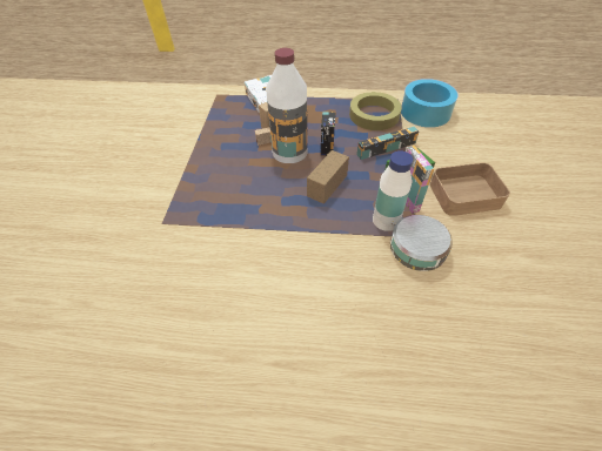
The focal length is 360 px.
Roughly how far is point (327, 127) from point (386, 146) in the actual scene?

Approx. 123 millimeters

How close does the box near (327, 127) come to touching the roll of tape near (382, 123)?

Approx. 75 millimeters

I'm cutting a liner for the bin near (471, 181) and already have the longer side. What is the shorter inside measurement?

Approx. 80 millimeters

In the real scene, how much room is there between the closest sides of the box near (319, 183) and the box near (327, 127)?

Approx. 36 millimeters

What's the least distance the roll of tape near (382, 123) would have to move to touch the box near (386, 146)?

Approx. 48 millimeters

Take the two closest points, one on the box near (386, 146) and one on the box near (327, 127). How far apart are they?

Approx. 45 millimeters

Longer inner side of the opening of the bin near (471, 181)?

Approx. 99 millimeters

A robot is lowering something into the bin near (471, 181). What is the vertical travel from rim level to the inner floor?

Approx. 29 millimeters

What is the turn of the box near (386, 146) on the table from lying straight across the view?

Approx. 22°

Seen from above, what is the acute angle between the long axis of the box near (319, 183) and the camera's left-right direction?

Approx. 57°

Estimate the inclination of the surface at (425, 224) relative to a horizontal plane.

Approx. 0°

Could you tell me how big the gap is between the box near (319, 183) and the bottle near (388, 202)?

Approx. 82 millimeters

